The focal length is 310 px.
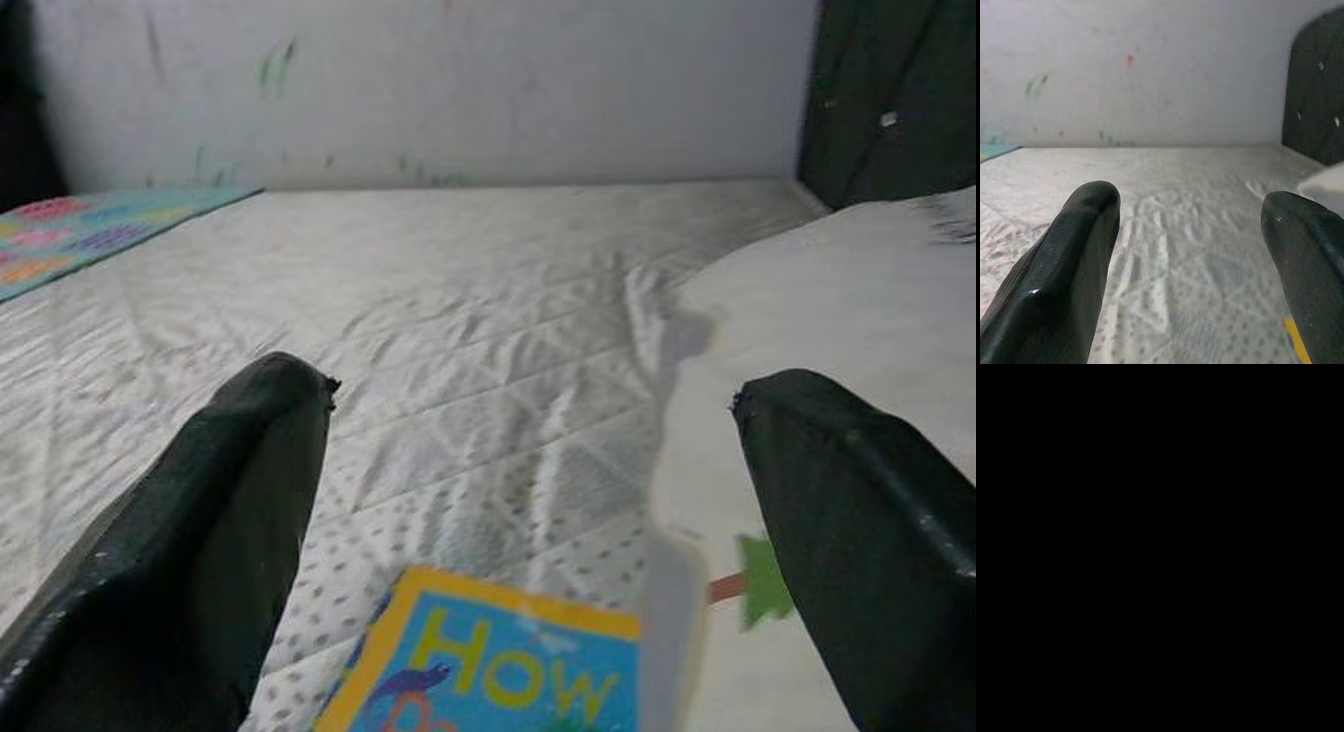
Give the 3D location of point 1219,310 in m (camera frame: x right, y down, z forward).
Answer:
(0.075, 0.168, 0.401)

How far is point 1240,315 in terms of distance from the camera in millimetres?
390

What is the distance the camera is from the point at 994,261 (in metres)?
0.511

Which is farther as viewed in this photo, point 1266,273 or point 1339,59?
point 1339,59

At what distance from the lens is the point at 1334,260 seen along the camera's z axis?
64 millimetres

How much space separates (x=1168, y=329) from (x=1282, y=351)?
130mm

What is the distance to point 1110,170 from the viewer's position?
1024 mm

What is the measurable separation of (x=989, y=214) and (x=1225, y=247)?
515mm

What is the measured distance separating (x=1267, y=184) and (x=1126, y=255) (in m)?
0.528

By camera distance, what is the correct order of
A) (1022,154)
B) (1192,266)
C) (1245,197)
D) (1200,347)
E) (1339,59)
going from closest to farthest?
(1200,347)
(1192,266)
(1245,197)
(1339,59)
(1022,154)

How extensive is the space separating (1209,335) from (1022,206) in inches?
21.69

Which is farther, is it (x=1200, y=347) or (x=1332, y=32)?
(x=1332, y=32)

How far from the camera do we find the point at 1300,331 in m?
0.080

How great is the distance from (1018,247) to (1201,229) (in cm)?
34.3

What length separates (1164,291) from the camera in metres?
0.437

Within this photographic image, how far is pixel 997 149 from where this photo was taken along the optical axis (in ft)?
4.339

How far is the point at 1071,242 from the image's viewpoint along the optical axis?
0.221 feet

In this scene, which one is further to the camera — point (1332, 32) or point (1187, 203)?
point (1332, 32)

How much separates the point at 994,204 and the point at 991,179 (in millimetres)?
234

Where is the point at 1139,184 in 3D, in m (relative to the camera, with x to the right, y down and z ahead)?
(-0.064, 0.005, 0.892)

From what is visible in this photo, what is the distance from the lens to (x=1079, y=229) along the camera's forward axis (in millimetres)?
72

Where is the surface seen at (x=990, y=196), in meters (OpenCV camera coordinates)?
(-0.436, 0.038, 0.798)

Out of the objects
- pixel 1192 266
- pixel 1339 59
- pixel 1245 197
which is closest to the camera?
pixel 1192 266
